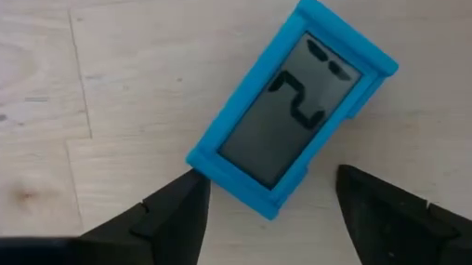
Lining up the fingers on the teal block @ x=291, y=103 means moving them 0.3 cm right and 3.1 cm up.
